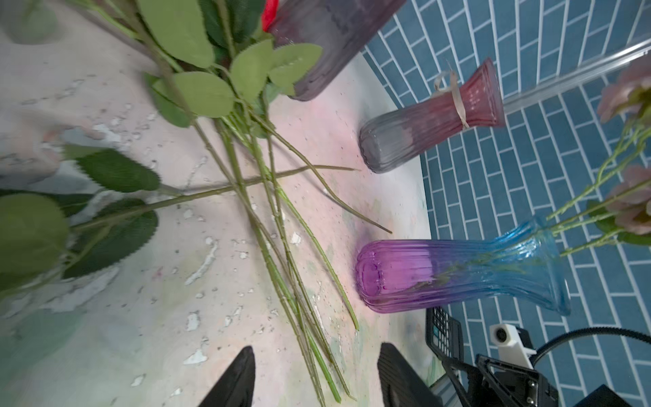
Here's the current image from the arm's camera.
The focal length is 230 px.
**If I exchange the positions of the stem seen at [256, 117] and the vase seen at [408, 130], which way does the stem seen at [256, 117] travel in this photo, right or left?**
Right

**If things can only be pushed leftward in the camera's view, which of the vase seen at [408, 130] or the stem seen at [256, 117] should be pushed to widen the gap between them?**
The stem

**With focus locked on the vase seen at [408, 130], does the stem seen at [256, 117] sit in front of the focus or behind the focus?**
In front of the focus

